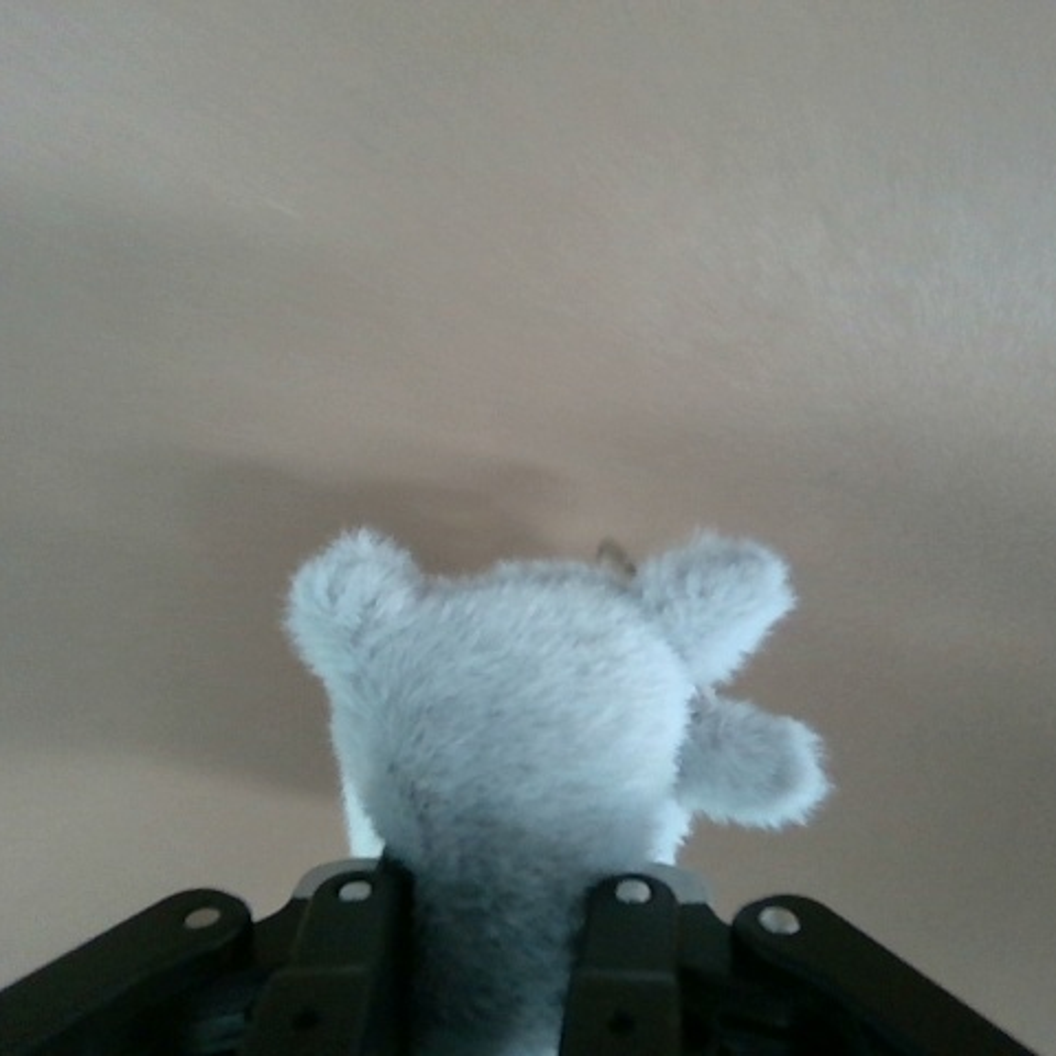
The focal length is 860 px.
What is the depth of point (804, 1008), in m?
0.100
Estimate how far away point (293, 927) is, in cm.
11.3
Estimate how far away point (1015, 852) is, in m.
0.283
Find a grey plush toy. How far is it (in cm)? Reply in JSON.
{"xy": [533, 731], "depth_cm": 12.3}
